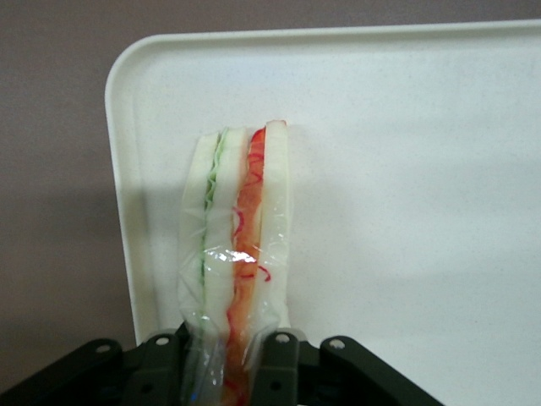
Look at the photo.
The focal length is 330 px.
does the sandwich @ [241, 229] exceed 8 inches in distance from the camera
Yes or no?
No
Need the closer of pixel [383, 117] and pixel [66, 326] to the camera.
Pixel [383, 117]
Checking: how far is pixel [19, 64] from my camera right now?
7.2 inches
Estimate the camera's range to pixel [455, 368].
8.4 inches
